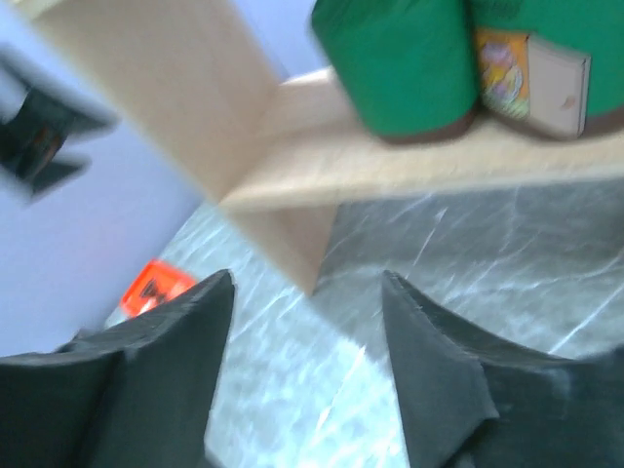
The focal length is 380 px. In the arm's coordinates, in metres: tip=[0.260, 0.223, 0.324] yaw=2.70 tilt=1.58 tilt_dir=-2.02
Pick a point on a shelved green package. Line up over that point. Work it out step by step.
Shelved green package: at (402, 58)
Going straight down, the gripper lands at: (466, 444)
Offset right in the picture ≈ 0.056 m (measured in the arm's xy plane; from this camera angle, the point appears left of the landing spot)
Offset up in the picture ≈ 0.164 m
Picture right, in the arm's axes = (cos(yaw), sin(yaw)) = (cos(2.70), sin(2.70)) = (-0.904, 0.427)
Picture up, in the arm's axes = (-sin(yaw), cos(yaw)) = (-0.427, -0.904)
Move = offset right · picture right + offset up · picture up = 0.056 · (-0.904, 0.427) + 0.164 · (-0.427, -0.904) = (-0.121, -0.124) m
New position = tip + move = (0.260, 0.223) + (-0.121, -0.124) = (0.139, 0.099) m
Distance to move = √((-0.121)² + (-0.124)²) = 0.173 m
Lined up before the move (within 0.02 m)? 0.173 ≥ 0.02, so no
